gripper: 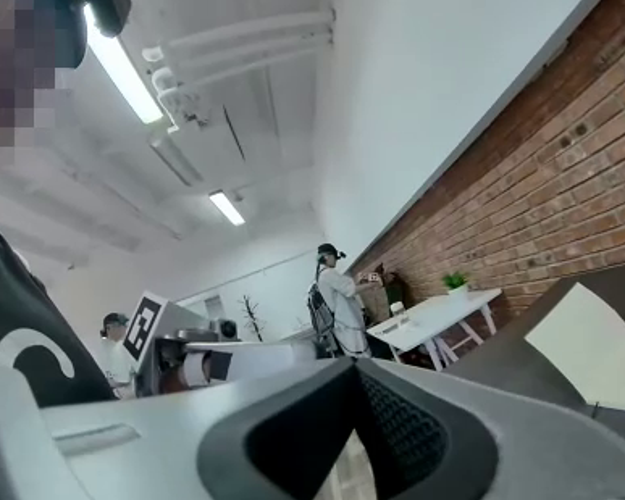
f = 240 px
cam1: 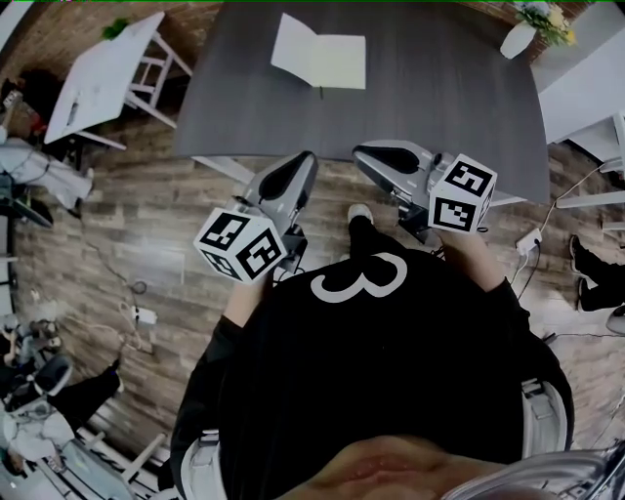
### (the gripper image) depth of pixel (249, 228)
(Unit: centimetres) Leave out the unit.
488

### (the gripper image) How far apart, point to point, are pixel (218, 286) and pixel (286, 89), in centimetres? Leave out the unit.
365

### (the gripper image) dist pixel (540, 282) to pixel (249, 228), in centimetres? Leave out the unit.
471

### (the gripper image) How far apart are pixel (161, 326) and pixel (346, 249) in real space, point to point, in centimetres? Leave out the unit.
343

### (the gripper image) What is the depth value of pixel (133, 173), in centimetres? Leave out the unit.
278

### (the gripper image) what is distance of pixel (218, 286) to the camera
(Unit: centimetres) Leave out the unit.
463

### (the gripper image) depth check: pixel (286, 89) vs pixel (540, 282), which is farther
pixel (286, 89)

